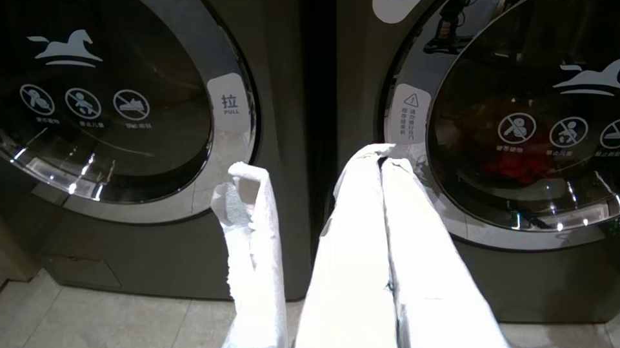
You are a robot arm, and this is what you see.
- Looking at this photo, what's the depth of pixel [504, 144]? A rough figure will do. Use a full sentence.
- The camera sees pixel [504, 144] at a depth of 64 cm.
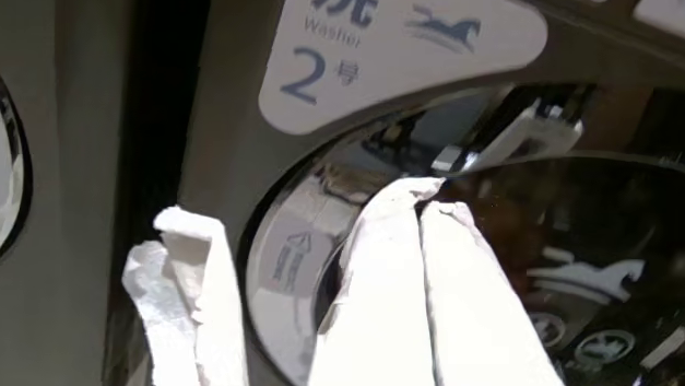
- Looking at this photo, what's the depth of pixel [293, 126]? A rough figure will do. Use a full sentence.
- The camera sees pixel [293, 126] at a depth of 50 cm.
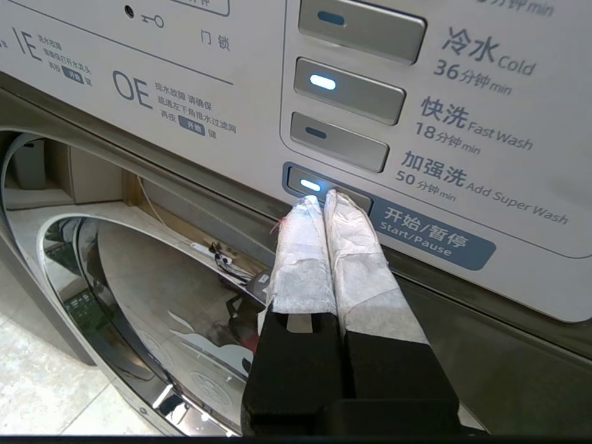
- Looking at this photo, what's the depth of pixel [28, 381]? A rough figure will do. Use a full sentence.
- The camera sees pixel [28, 381] at a depth of 93 cm.
